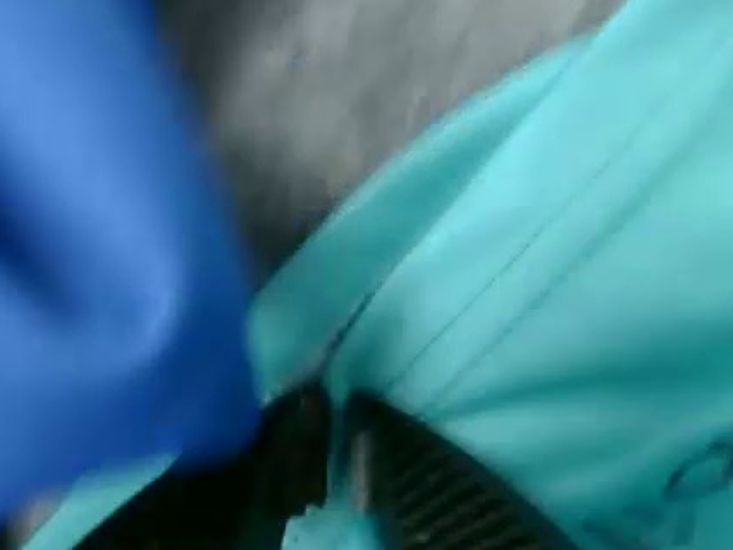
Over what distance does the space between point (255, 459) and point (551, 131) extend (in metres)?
0.064

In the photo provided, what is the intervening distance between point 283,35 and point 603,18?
0.045 metres

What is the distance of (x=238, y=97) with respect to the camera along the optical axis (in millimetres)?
113

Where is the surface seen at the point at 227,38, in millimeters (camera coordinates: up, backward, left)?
(34, -112, 20)

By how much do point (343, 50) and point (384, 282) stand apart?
3.6cm

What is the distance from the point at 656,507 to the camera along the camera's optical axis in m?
0.126

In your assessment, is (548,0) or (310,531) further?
(310,531)

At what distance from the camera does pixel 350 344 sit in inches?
4.96

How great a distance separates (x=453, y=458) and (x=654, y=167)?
0.169ft

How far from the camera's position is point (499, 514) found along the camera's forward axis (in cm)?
9.8

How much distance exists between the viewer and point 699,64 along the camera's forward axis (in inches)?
4.44

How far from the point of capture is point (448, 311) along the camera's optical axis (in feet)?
0.403

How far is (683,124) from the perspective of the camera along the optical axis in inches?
4.51

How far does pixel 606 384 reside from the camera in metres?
0.123

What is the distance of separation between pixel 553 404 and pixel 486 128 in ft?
0.147

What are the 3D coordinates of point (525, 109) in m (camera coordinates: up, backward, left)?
(0.024, -0.115, -0.023)

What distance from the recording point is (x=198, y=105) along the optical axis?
0.114 meters

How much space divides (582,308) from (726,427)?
0.030 metres

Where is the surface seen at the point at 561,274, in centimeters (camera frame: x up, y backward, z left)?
(0.0, -12.0, -3.0)
